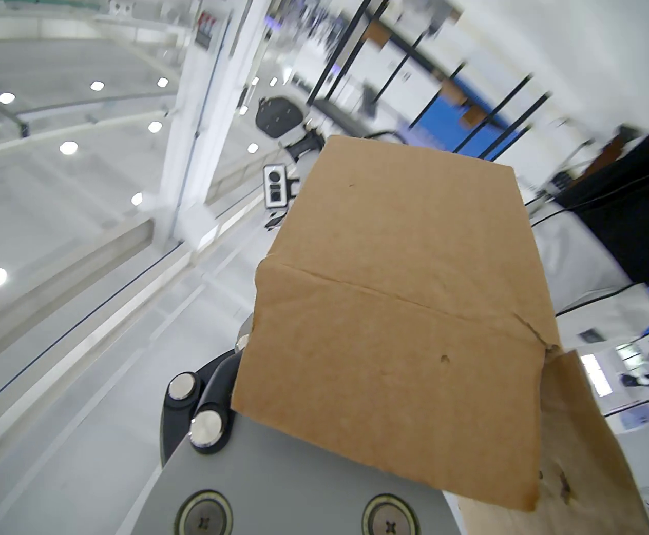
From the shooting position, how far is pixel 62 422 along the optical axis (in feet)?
6.946

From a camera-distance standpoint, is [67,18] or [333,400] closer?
[333,400]

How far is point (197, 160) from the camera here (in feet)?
9.392

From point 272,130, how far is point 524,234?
25.3 cm

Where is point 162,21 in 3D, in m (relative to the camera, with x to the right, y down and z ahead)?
(-2.386, -3.647, 3.112)

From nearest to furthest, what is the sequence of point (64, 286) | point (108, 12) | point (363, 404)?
1. point (363, 404)
2. point (64, 286)
3. point (108, 12)

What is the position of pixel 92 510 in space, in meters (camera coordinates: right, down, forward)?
(-2.184, 2.324, 1.945)

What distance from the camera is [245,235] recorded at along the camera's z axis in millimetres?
4191

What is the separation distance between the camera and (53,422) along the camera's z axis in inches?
81.87

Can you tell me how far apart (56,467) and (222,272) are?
8.829ft

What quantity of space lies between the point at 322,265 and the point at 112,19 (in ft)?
18.098

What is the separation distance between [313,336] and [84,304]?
3.773 metres

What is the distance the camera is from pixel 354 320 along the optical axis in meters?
0.066

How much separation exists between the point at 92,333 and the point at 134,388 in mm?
767

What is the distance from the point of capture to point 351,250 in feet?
0.252

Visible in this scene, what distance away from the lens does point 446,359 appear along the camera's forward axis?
0.063 m

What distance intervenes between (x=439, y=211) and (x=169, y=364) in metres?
3.599

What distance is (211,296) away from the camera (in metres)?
3.467

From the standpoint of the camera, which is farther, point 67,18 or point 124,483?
point 67,18

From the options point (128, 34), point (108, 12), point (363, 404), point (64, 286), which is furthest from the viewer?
point (128, 34)

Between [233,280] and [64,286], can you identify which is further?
[233,280]

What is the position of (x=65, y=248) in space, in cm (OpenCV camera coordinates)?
(-288.8, -20.2, 243.1)

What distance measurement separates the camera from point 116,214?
289.2 cm
